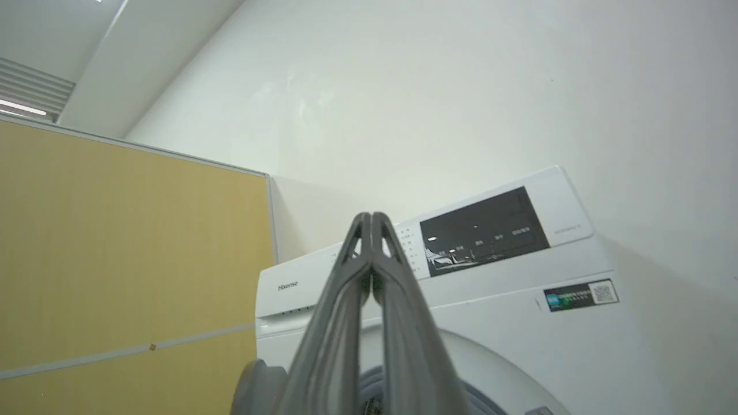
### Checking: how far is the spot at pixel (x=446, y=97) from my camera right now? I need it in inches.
roughly 34.9 inches

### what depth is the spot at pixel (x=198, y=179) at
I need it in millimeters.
roughly 1064 millimeters

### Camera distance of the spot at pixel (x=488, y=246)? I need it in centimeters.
roughly 37.9 centimeters

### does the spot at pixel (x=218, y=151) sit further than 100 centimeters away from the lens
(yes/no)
yes

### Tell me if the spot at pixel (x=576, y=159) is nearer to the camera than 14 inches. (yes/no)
no

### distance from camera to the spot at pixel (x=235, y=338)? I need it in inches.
roughly 40.1 inches

